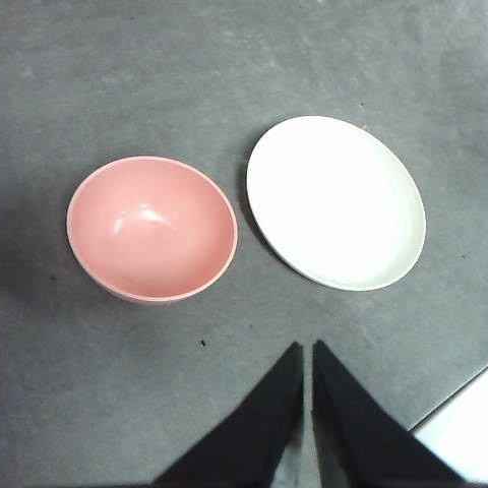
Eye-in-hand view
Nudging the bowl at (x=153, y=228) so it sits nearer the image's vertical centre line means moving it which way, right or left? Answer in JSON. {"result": "right"}
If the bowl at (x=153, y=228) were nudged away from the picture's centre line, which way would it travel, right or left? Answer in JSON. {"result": "left"}
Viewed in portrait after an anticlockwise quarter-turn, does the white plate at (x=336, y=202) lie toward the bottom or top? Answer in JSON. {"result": "top"}
